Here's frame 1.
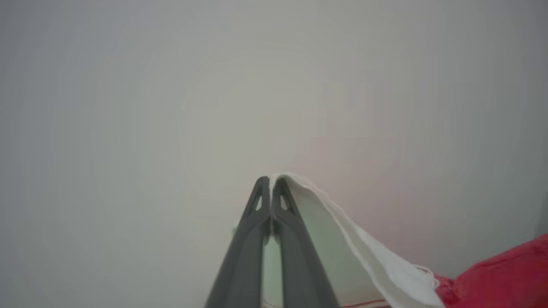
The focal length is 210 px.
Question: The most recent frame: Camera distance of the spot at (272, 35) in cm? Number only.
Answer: 32.5

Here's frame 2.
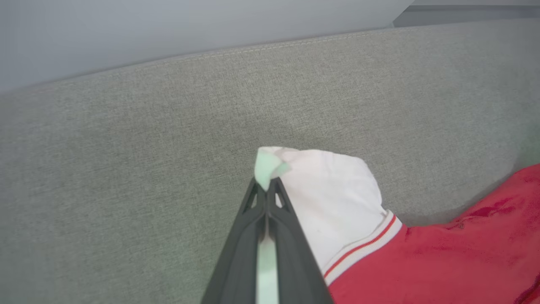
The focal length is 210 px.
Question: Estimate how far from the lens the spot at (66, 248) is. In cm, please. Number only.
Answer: 14.6

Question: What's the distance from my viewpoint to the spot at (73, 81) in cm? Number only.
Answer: 17.1

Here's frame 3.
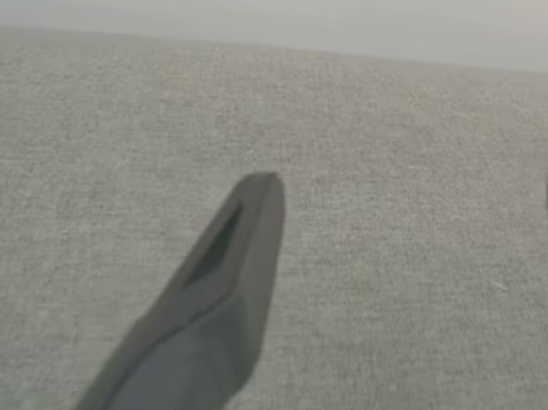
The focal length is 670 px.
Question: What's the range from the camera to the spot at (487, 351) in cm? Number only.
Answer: 18.8

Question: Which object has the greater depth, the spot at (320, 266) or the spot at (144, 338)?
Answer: spot at (320, 266)

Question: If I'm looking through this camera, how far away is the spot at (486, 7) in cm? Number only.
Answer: 53.3

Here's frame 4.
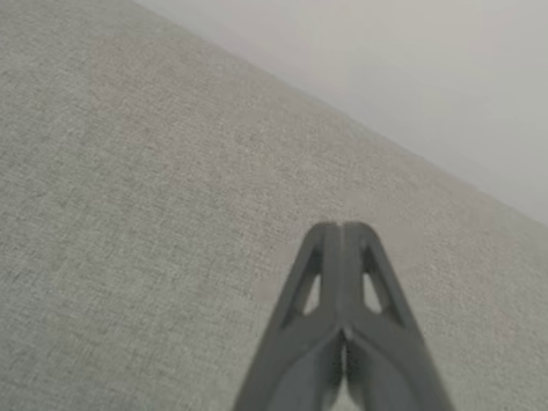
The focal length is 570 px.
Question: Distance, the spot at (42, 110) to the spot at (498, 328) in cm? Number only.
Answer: 25.8

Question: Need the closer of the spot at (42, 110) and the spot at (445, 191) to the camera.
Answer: spot at (42, 110)

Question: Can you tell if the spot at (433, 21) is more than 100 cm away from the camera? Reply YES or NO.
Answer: NO

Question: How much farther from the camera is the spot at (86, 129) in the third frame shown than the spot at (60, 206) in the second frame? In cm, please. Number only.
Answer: 11.0

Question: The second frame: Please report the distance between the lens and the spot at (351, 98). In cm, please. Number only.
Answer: 21.3

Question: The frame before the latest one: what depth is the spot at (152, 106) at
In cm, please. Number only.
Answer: 27.2

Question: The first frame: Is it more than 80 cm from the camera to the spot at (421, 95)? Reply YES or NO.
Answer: NO

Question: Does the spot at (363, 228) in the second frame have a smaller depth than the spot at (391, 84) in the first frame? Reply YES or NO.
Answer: YES

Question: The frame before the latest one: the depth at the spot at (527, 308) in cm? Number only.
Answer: 19.8

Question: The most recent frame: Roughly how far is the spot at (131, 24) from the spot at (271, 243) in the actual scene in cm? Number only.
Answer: 20.3

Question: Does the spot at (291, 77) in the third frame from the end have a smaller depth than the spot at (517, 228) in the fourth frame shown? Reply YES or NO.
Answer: YES

